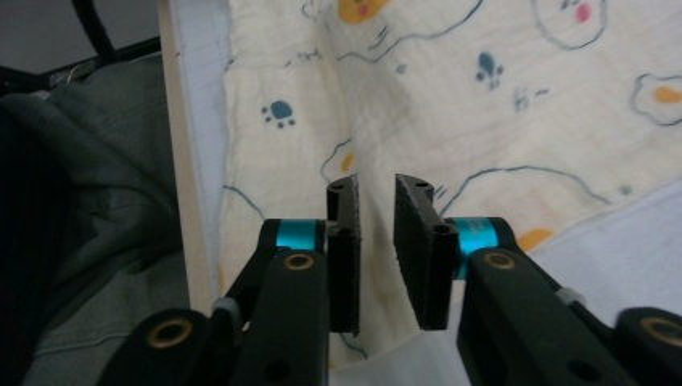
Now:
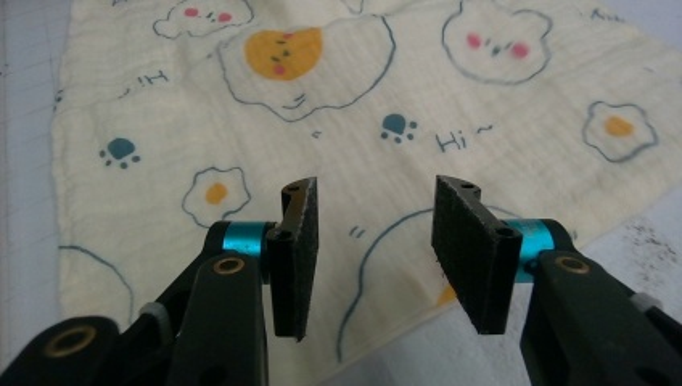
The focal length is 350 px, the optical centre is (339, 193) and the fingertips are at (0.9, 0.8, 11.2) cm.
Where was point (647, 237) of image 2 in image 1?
out of view
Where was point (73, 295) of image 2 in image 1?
[227, 227]
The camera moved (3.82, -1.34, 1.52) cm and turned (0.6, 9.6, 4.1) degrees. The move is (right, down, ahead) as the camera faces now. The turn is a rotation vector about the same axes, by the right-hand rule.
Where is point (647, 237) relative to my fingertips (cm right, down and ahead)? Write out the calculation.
In image 1: out of view, so can't triangulate
Depth by eye ~ 12.9 cm
Right of the camera = (x - centre x) * depth / focal length = (647 - 339) * 12.9 / 350 = 11.4 cm
Down from the camera = (y - centre y) * depth / focal length = (237 - 193) * 12.9 / 350 = 1.6 cm
Offset = (right, down, depth) - fingertips = (11.4, 1.6, 12.9) - (0.9, 0.8, 11.2) = (10.5, 0.8, 1.7) cm
Between the fingers? no
